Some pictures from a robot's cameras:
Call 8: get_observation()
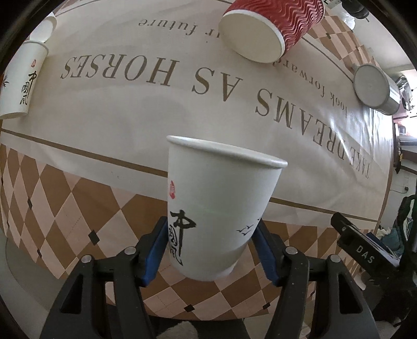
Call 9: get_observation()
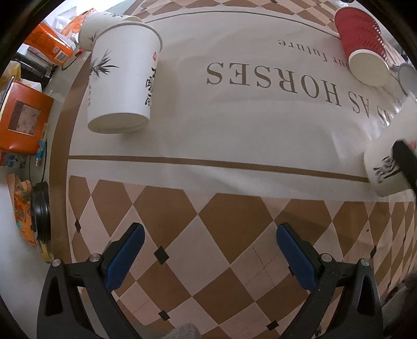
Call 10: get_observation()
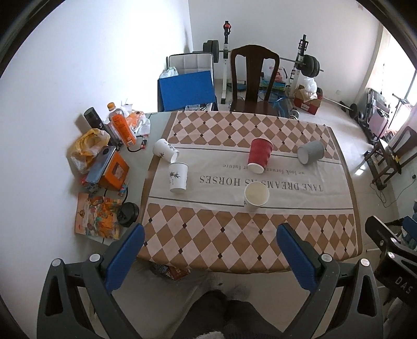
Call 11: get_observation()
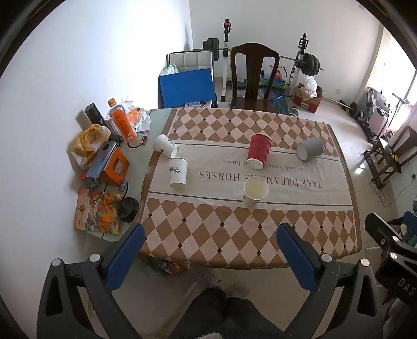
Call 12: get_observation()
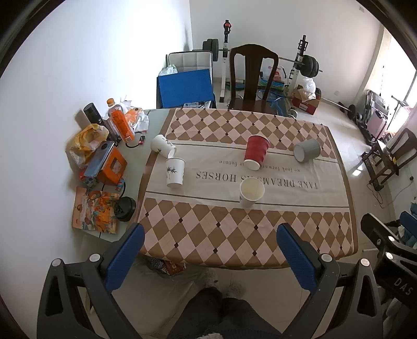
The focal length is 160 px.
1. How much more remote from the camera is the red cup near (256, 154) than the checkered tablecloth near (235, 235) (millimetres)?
About 72 millimetres further away.
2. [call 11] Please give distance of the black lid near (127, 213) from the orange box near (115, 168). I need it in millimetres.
About 178 millimetres.
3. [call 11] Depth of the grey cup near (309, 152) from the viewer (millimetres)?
527 millimetres.
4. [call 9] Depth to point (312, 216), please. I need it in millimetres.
Looks like 112 millimetres.
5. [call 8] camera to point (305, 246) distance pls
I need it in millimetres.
Point (305, 246) sits about 170 millimetres away.
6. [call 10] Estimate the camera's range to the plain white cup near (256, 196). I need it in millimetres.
I'd say 438 millimetres.
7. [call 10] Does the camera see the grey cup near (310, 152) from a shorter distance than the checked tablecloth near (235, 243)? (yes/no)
no
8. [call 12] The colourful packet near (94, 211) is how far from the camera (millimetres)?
That's 452 millimetres.
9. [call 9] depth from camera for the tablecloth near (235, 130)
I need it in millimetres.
Its depth is about 123 millimetres.
